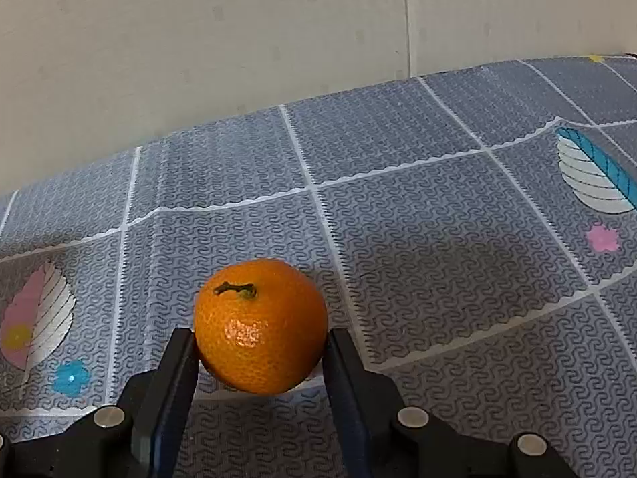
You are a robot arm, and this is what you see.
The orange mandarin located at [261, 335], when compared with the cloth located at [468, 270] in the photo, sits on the left.
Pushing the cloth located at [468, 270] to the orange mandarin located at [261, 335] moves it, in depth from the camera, closer
